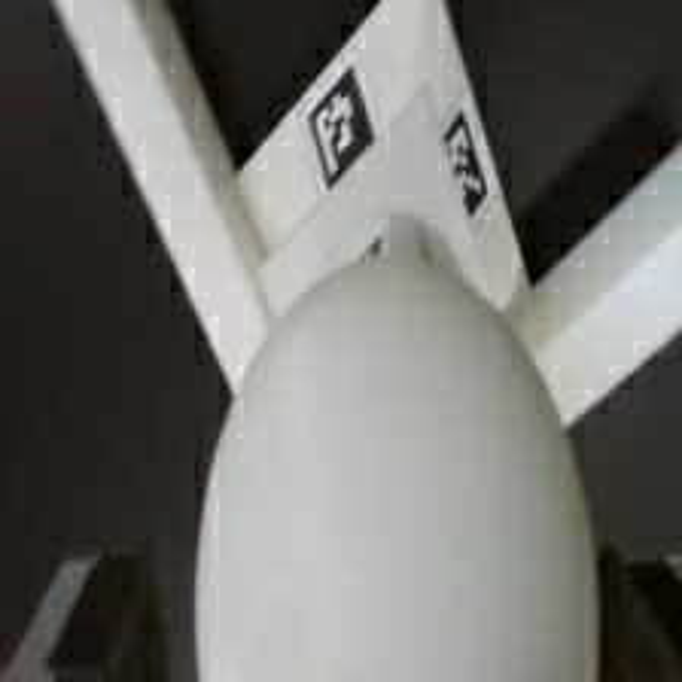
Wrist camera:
From where this photo was taken, how far away is the spot at pixel (646, 318) in inches? Roughly is fine. Answer in JSON.

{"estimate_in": 7}

For this image, determine the depth of the bulb located at (382, 488). Answer in inches. Roughly is fine. Answer in JSON.

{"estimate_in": 2}

